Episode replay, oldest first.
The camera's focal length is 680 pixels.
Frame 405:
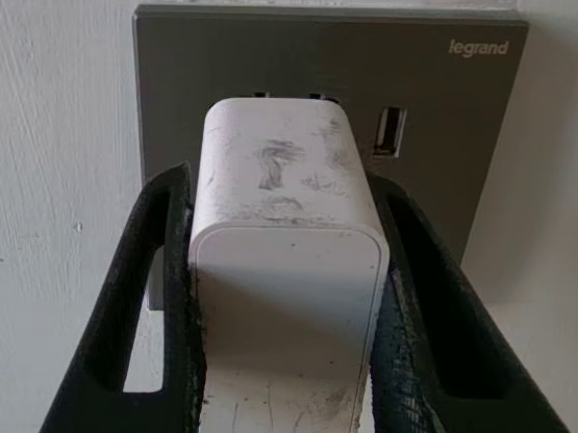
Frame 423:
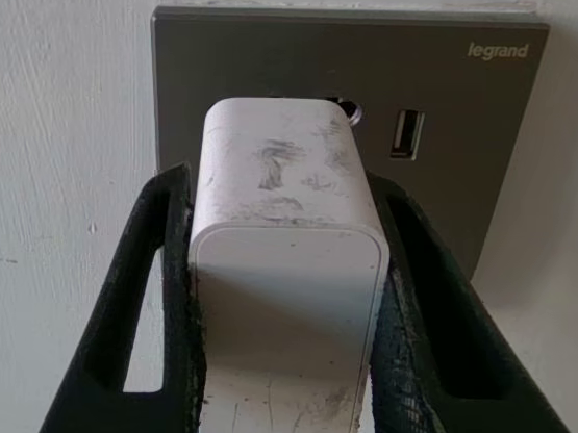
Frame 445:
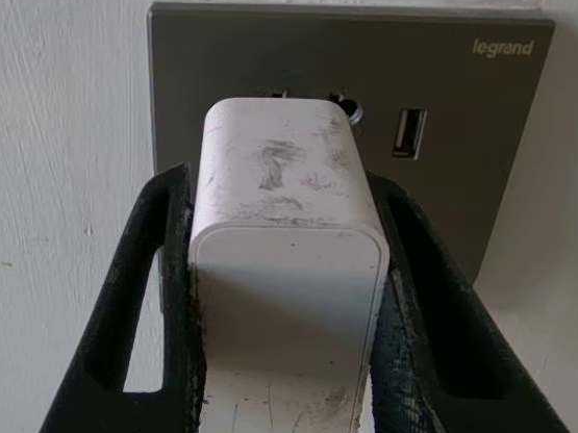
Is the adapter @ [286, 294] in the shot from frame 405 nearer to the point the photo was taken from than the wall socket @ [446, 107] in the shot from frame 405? yes
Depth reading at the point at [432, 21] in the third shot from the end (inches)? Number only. 6.1
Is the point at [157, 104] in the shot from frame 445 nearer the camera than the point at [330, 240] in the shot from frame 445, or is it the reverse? point at [330, 240] in the shot from frame 445
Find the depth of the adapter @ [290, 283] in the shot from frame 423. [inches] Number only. 3.9
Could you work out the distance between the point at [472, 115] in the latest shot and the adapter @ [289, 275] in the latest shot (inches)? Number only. 3.3
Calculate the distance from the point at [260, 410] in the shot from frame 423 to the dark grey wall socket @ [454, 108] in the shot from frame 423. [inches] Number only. 3.5
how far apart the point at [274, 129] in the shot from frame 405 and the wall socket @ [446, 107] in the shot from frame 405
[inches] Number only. 2.4
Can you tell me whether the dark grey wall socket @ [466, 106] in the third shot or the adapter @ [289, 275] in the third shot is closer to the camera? adapter
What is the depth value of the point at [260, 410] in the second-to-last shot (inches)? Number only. 4.5
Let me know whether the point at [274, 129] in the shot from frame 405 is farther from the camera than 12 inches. no
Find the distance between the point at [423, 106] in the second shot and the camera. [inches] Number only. 6.5
